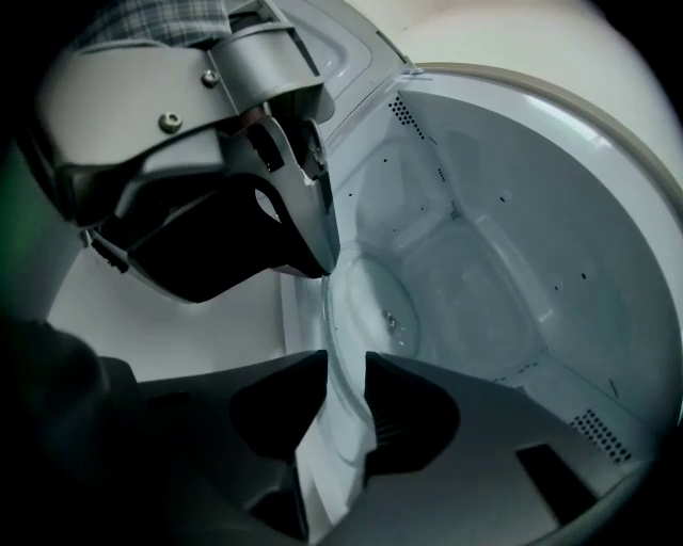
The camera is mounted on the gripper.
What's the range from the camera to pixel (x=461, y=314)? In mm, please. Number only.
238
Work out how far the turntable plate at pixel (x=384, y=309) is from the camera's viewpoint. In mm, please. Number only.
229
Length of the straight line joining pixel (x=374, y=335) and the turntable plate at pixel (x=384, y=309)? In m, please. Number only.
0.049
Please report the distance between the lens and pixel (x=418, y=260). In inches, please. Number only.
12.6
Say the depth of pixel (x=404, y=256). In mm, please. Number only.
335
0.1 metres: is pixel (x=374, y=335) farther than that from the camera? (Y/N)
Y
